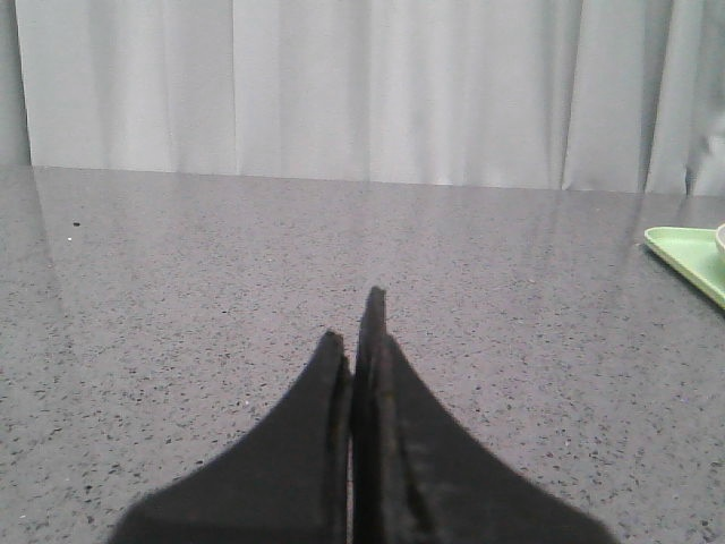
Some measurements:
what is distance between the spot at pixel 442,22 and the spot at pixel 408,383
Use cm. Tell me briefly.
roughly 68.6 centimetres
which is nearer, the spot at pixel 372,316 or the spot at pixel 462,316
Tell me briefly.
The spot at pixel 372,316, it seems.
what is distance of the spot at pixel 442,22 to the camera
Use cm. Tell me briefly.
Approximately 69.8 centimetres.
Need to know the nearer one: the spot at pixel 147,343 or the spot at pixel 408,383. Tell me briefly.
The spot at pixel 408,383 is closer to the camera.
